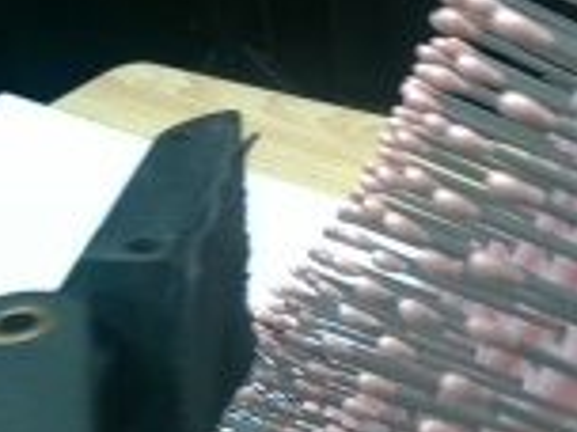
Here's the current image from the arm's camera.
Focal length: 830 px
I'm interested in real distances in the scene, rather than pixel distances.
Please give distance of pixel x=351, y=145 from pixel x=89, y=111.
7.5 in.

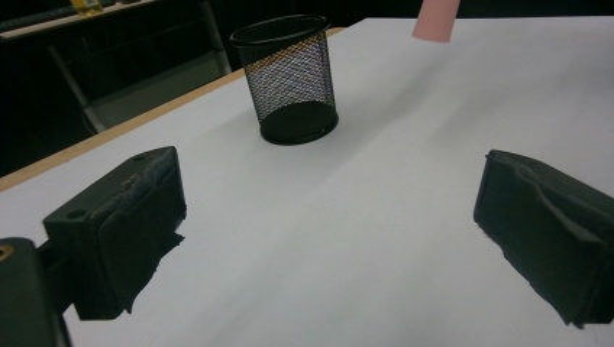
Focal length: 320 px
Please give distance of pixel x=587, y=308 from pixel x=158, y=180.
3.7 in.

